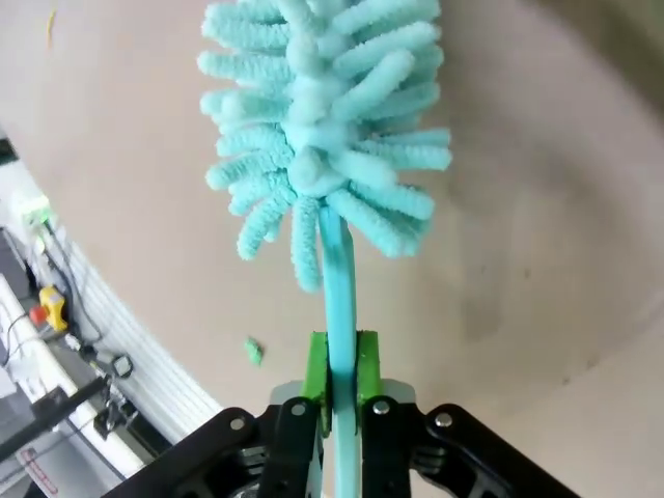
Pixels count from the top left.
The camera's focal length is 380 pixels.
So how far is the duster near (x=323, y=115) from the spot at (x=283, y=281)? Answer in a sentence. The distance is about 7.5 inches.
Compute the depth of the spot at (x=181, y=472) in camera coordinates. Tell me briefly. Close to 3.1 inches.
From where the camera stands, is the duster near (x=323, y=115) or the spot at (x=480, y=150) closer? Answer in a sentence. The duster near (x=323, y=115) is closest.
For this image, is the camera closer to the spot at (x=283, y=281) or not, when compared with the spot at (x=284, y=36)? No
